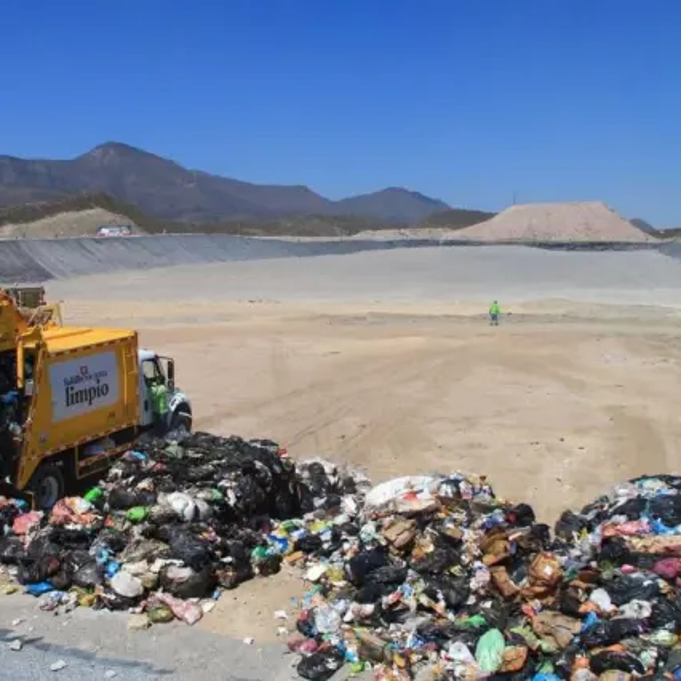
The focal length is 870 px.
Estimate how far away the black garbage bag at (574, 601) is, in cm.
777.7
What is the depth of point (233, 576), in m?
9.234
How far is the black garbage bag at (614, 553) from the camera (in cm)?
831.6
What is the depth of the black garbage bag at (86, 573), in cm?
905.5
